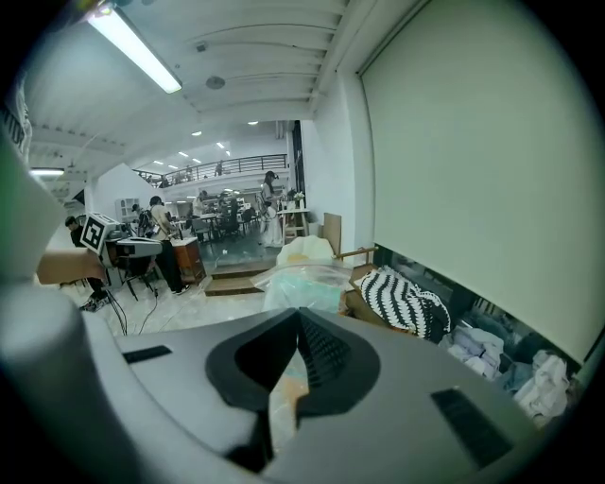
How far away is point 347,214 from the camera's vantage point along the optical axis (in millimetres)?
1503

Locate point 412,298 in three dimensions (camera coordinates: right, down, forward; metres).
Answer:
(0.515, 0.266, 0.540)

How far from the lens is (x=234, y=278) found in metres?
2.167

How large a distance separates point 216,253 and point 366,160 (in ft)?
10.651

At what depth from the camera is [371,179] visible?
1247 millimetres

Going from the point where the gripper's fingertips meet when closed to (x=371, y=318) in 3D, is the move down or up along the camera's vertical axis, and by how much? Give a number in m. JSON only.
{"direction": "down", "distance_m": 0.478}

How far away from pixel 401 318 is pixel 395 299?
9.5 centimetres

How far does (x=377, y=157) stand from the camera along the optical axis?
44.61 inches

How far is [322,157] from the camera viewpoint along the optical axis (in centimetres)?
200.8

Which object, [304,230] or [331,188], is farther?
[304,230]

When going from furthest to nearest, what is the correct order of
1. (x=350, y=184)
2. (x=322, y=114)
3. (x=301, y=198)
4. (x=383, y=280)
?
(x=301, y=198) → (x=322, y=114) → (x=350, y=184) → (x=383, y=280)

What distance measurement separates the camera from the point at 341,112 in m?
1.176

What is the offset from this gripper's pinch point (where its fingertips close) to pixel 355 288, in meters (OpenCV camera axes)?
(0.356, 0.253, 0.751)

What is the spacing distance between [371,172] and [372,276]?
39.54 inches

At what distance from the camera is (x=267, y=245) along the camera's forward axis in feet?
10.606

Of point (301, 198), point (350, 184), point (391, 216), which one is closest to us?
point (391, 216)

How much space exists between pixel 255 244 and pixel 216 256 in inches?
36.37

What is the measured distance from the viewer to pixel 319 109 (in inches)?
67.58

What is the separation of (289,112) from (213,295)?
312.7 cm

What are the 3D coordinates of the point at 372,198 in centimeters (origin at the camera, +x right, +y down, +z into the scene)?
(70.5, -42.0, 129.6)

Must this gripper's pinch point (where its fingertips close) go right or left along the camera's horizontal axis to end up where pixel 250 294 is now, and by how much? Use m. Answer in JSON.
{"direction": "left", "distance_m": 0.725}

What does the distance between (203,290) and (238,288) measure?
2.236ft

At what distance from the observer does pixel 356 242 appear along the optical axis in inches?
55.48

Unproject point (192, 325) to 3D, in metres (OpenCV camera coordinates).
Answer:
(-1.270, 0.994, 1.297)

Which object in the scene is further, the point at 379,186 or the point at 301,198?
the point at 301,198

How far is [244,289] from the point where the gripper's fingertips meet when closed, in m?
2.093
